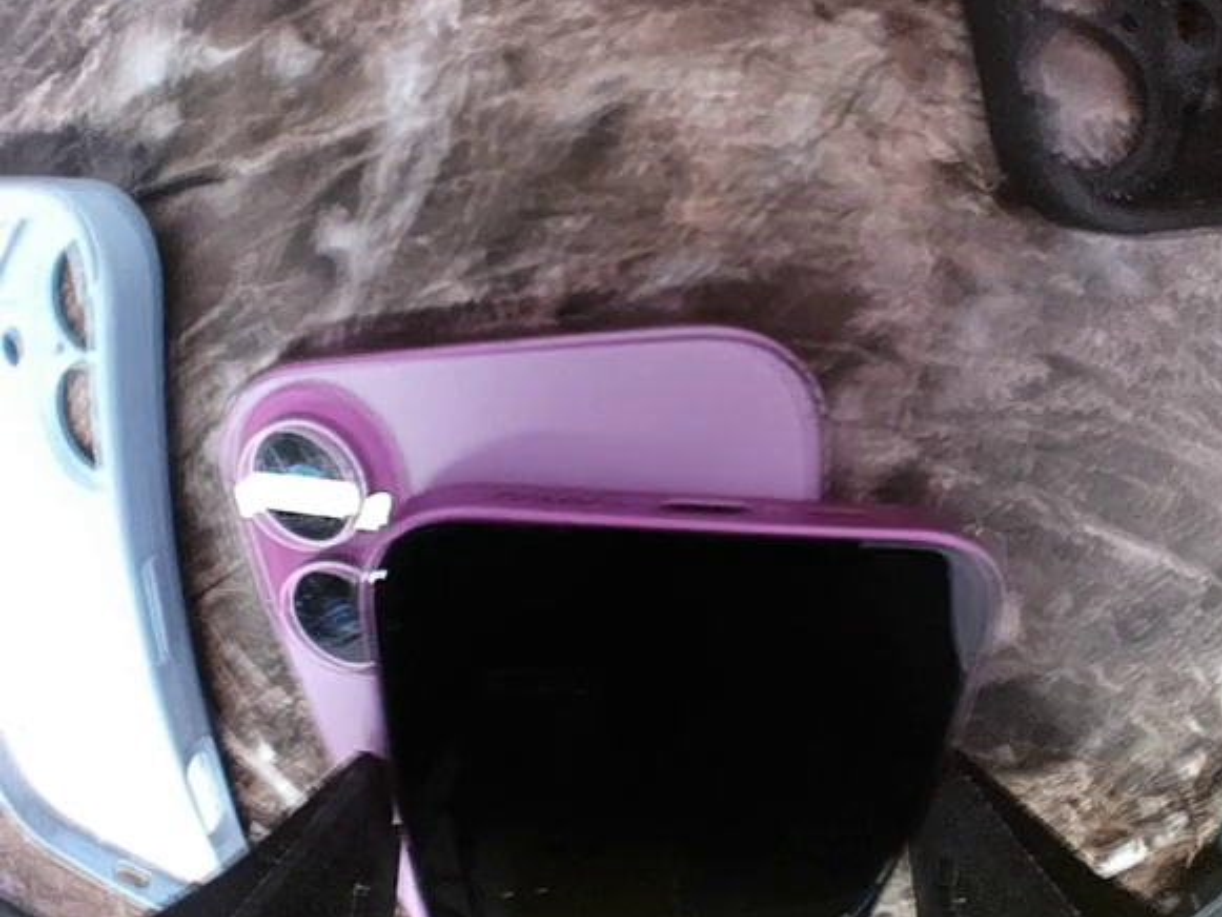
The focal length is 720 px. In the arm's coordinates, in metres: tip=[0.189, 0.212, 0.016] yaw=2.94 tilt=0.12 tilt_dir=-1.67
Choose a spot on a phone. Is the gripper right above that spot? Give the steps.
Phone: at (669, 714)
Where the gripper would land: (656, 798)
Error right in the image ≈ 0.002 m
Error up in the image ≈ 0.023 m
Image right, in the arm's axes = (cos(yaw), sin(yaw)) = (cos(2.94), sin(2.94)) = (-0.980, 0.200)
Image up, in the arm's axes = (-sin(yaw), cos(yaw)) = (-0.200, -0.980)
Move = error right × image right + error up × image up = 0.002 × (-0.980, 0.200) + 0.023 × (-0.200, -0.980) = (-0.007, -0.022) m
New position = tip + move = (0.189, 0.212) + (-0.007, -0.022) = (0.182, 0.190) m
Length of the move = √((-0.007)² + (-0.022)²) = 0.023 m
Lined up (within 0.02 m)? 0.023 ≥ 0.02, so no
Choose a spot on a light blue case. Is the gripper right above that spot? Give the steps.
Light blue case: at (114, 779)
Where the gripper would land: (656, 798)
Error right in the image ≈ -0.112 m
Error up in the image ≈ -0.022 m (measured in the arm's xy plane; from this camera angle, the point appears above the landing spot)
Image right, in the arm's axes = (cos(yaw), sin(yaw)) = (cos(2.94), sin(2.94)) = (-0.980, 0.200)
Image up, in the arm's axes = (-sin(yaw), cos(yaw)) = (-0.200, -0.980)
Move = error right × image right + error up × image up = -0.112 × (-0.980, 0.200) + (-0.022) × (-0.200, -0.980) = (0.114, -0.001) m
New position = tip + move = (0.189, 0.212) + (0.114, -0.001) = (0.303, 0.211) m
Length of the move = √(0.114² + (-0.001)²) = 0.114 m
Lined up (within 0.02 m)? 0.114 ≥ 0.02, so no
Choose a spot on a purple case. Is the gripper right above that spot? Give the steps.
Purple case: at (688, 411)
Where the gripper would land: (656, 798)
Error right in the image ≈ 0.004 m
Error up in the image ≈ 0.058 m
Image right, in the arm's axes = (cos(yaw), sin(yaw)) = (cos(2.94), sin(2.94)) = (-0.980, 0.200)
Image up, in the arm's axes = (-sin(yaw), cos(yaw)) = (-0.200, -0.980)
Move = error right × image right + error up × image up = 0.004 × (-0.980, 0.200) + 0.058 × (-0.200, -0.980) = (-0.016, -0.056) m
New position = tip + move = (0.189, 0.212) + (-0.016, -0.056) = (0.173, 0.156) m
Length of the move = √((-0.016)² + (-0.056)²) = 0.058 m
Lined up (within 0.02 m)? 0.058 ≥ 0.02, so no
